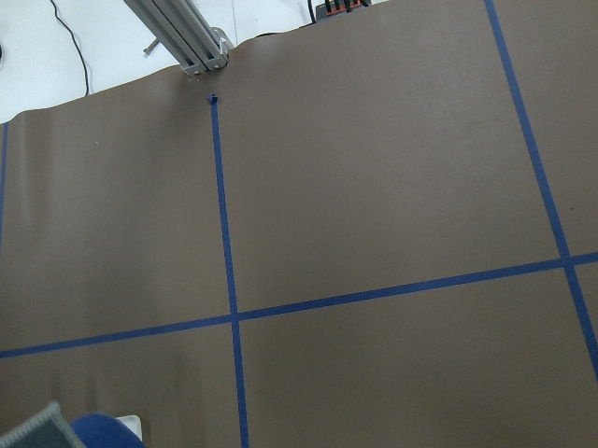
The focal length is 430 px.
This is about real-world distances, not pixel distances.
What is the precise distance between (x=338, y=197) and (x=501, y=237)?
198 mm

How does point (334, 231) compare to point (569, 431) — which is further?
point (334, 231)

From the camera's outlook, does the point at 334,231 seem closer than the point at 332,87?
Yes

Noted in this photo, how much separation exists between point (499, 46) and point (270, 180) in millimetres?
342

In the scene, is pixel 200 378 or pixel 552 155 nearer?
pixel 552 155

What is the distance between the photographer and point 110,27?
2.975ft

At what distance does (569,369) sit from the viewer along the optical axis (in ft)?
1.464

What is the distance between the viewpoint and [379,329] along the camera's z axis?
1.665 feet

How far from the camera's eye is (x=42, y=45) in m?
0.949

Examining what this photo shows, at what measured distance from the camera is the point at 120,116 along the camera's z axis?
696mm

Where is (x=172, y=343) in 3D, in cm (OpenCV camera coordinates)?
(-17.0, 16.1, 57.6)

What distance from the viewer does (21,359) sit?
63.7 cm

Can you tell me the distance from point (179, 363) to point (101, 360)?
12.3cm

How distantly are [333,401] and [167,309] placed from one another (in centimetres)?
25.3

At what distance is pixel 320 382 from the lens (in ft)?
1.681

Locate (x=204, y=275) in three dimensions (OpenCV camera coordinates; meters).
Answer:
(-0.130, 0.072, 0.587)

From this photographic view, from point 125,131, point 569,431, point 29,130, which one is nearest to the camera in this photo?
point 569,431

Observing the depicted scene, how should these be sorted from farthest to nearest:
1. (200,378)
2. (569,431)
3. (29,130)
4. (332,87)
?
(29,130) > (332,87) > (200,378) > (569,431)

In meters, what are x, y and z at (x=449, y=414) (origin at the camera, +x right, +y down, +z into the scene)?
(0.162, 0.208, 0.467)

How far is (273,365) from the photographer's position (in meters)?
0.532

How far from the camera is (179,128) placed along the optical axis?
2.155 feet

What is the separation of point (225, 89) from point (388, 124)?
0.253 metres

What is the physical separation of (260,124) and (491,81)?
309 millimetres
